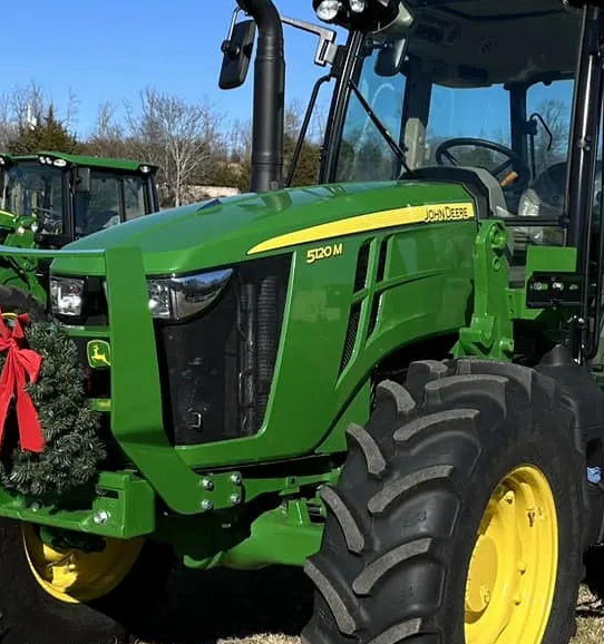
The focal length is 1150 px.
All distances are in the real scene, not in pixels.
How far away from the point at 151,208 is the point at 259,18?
31.7 ft

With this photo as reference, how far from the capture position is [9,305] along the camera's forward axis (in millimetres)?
3318

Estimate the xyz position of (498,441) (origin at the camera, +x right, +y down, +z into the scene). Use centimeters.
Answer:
(54, 33, 312)

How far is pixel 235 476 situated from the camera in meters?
3.30

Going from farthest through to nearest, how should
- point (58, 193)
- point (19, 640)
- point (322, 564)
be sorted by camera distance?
point (58, 193) → point (19, 640) → point (322, 564)

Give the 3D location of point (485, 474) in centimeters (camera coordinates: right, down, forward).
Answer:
(50, 41, 306)

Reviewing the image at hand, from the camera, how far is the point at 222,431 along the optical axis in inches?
128

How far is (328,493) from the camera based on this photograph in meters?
3.03

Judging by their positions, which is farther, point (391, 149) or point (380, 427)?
point (391, 149)

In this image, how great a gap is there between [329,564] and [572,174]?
1.75 m

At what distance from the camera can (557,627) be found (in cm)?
343

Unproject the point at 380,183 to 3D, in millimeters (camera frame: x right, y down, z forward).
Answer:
(273, -480, 3981)

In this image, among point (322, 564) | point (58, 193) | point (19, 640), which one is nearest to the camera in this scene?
point (322, 564)

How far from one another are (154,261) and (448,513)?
3.43 feet

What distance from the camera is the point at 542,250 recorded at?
3917mm

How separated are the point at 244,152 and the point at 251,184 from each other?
146 ft

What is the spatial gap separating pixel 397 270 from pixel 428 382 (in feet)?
1.50

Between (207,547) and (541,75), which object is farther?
(541,75)

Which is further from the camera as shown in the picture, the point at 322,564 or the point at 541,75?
the point at 541,75

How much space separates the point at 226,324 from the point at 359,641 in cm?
95

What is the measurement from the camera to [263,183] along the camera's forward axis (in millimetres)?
4409

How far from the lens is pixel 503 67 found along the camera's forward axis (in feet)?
14.3

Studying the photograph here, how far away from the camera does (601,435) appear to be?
12.2 feet
